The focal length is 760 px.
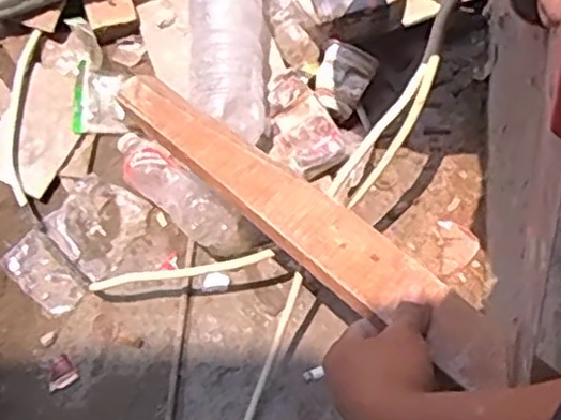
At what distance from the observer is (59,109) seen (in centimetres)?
90.7

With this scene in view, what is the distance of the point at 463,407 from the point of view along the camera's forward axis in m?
0.384

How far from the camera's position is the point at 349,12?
0.847 metres

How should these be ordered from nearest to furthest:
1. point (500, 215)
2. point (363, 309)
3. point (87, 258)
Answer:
point (363, 309) < point (500, 215) < point (87, 258)

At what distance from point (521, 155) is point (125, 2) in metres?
0.514

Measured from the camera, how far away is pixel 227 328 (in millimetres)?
831

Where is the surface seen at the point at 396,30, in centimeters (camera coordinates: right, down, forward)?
(14.3, -22.0, 91.4)

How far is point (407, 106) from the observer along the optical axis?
694mm

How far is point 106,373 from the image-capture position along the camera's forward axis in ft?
2.681

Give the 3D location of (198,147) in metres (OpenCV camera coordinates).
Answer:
(-0.070, -0.054, 0.649)

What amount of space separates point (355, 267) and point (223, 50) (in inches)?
13.96

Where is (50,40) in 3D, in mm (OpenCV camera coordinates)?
(-278, -206, 920)

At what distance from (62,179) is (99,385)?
237 mm

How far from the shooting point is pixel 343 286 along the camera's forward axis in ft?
1.898

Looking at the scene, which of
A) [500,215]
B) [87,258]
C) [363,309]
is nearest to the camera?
[363,309]

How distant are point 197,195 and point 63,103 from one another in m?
0.267

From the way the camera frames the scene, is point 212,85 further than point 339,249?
Yes

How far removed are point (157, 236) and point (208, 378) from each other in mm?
172

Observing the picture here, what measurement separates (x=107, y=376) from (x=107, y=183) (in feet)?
0.717

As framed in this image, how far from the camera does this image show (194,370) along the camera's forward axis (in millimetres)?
814

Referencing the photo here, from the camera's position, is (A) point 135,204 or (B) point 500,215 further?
(A) point 135,204

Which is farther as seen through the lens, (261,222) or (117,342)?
(117,342)

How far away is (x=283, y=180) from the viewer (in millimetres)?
626
